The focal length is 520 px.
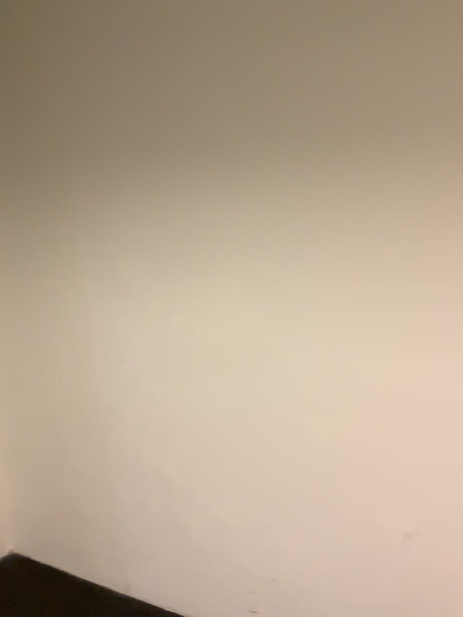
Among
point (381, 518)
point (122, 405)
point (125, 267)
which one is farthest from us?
point (122, 405)

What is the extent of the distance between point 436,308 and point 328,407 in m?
0.37

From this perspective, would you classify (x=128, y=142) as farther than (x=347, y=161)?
Yes

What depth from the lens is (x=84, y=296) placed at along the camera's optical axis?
1543mm

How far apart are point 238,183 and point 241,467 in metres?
0.79

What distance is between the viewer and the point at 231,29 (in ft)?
3.75

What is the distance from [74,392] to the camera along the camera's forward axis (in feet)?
5.52

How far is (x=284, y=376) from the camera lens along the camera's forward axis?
133 centimetres

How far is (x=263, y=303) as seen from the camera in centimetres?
129

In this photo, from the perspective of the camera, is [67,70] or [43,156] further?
[43,156]

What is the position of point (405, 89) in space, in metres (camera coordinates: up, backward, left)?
(0.42, -1.02, -0.35)

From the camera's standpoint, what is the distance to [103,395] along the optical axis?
1.63 metres

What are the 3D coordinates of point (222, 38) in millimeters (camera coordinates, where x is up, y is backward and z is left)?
(591, -1157, 19)

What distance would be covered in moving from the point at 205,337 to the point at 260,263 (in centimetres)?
27

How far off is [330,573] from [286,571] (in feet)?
0.44

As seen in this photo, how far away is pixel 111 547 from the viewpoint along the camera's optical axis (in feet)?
5.94

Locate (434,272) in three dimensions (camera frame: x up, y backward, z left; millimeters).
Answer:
(62, -1096, -433)

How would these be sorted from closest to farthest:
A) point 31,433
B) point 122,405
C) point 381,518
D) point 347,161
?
point 347,161 → point 381,518 → point 122,405 → point 31,433

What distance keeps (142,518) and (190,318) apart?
0.76m

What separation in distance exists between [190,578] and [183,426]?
1.82 feet

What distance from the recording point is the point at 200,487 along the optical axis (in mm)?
1556

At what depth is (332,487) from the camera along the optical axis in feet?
4.44

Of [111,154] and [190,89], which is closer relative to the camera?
[190,89]
